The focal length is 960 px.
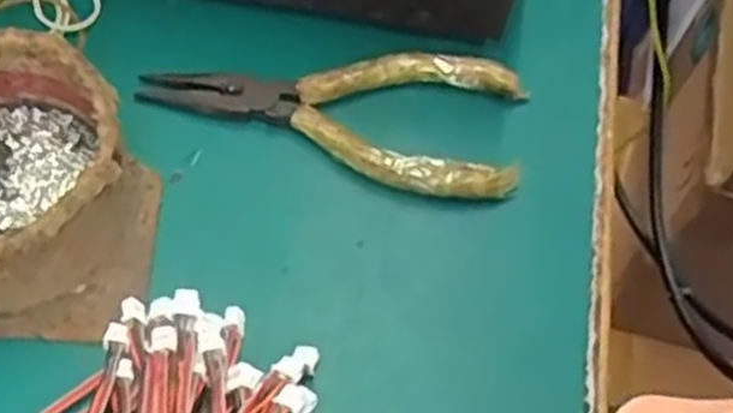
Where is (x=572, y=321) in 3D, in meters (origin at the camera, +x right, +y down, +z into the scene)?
(0.065, 0.037, 0.317)

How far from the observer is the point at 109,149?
0.288 metres

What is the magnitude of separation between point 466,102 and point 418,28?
33 mm

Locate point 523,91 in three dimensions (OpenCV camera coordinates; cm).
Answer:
(5.4, -4.0, 34.9)

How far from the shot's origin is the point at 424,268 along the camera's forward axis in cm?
31.9

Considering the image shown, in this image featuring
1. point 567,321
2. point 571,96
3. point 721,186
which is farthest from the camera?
point 721,186

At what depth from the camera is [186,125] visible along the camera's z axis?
33.6 cm

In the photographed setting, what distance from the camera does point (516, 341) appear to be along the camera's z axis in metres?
0.308

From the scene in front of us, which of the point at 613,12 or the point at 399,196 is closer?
the point at 399,196

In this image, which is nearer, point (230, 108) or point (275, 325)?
point (275, 325)

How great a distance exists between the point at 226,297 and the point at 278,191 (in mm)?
44

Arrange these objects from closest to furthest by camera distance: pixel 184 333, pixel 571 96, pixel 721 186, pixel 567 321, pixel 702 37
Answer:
pixel 184 333 → pixel 567 321 → pixel 571 96 → pixel 721 186 → pixel 702 37

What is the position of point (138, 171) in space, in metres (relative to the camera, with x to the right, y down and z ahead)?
(-0.077, -0.012, 0.321)

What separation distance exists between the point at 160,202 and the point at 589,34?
0.172 meters

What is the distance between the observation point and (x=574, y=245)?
12.96 inches

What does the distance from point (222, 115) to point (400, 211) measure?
7.1cm

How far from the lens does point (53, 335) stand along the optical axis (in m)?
0.292

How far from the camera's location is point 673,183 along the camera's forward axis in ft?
2.532

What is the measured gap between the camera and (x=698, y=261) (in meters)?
0.744

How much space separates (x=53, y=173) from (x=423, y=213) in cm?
12.5

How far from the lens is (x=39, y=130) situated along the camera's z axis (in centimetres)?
32.3

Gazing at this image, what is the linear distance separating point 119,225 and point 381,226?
0.087 meters

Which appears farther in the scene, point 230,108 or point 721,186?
point 721,186
